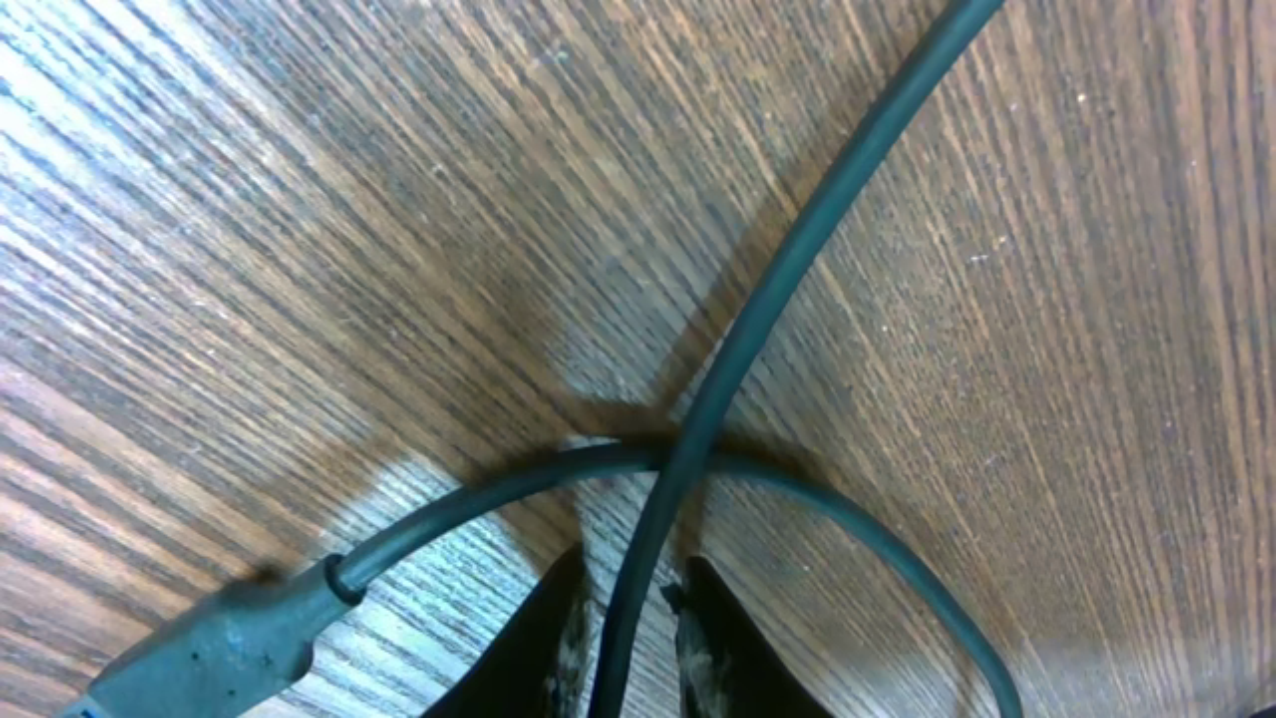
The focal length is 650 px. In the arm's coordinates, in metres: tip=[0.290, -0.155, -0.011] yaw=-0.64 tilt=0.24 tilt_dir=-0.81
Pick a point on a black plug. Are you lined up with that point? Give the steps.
Black plug: at (228, 655)
Going straight down, the gripper lands at: (632, 589)
Gap right in the picture ~ -0.053 m
Gap up in the picture ~ 0.004 m
Picture right, in the arm's axes = (cos(yaw), sin(yaw)) = (cos(-0.64), sin(-0.64)) = (0.802, -0.597)
Picture up, in the arm's axes = (-sin(yaw), cos(yaw)) = (0.597, 0.802)
Move = gap right * picture right + gap up * picture up = -0.053 * (0.802, -0.597) + 0.004 * (0.597, 0.802) = (-0.040, 0.035) m
Target = tip + move = (0.290, -0.155) + (-0.040, 0.035) = (0.250, -0.120) m
Distance to move = sqrt((-0.040)**2 + 0.035**2) = 0.053 m
Lined up (within 0.02 m)? 0.053 >= 0.02, so no
